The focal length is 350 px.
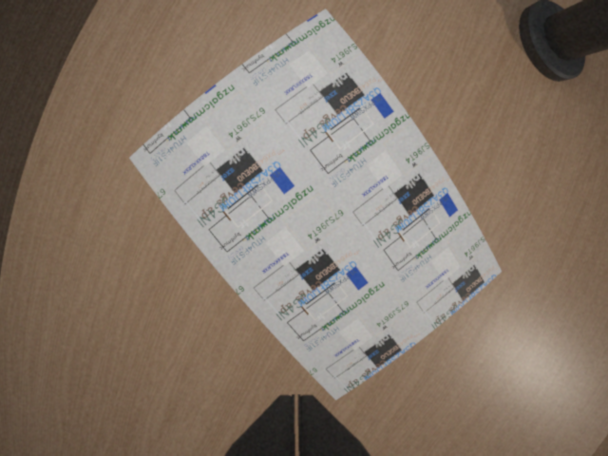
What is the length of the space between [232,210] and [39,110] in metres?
1.009

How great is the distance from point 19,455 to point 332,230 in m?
0.543

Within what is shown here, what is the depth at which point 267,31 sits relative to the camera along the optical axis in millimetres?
260

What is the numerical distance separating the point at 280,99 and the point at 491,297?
276 millimetres

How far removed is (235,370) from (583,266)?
408 mm

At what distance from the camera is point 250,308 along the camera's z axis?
297 millimetres

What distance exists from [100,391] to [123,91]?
30.0cm

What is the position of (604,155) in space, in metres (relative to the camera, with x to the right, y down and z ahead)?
(0.359, -0.086, 0.305)

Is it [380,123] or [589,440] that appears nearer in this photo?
[380,123]

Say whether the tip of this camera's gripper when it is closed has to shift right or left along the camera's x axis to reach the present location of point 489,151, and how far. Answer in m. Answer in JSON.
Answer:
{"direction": "right", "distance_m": 0.176}

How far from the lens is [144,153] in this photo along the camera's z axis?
10.55 inches

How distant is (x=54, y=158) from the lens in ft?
0.853

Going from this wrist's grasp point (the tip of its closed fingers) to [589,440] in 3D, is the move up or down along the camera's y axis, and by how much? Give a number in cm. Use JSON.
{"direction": "down", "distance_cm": 32.4}

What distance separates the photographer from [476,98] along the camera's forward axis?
0.283m

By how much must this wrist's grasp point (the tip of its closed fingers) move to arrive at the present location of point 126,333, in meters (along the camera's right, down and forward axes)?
(-0.165, 0.050, 0.197)

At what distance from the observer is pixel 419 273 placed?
305mm

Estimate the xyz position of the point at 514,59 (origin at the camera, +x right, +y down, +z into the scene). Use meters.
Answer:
(0.211, -0.168, 0.279)

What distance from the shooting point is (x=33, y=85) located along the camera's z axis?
2.684 feet

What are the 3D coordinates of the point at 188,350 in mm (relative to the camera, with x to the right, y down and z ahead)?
(-106, 113, 299)

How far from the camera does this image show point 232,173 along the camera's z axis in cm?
27.7

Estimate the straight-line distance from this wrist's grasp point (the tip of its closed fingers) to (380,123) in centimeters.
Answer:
24.0

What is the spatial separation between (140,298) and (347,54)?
0.279 meters

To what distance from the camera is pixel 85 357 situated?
29.3cm

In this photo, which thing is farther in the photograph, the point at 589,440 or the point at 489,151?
the point at 589,440
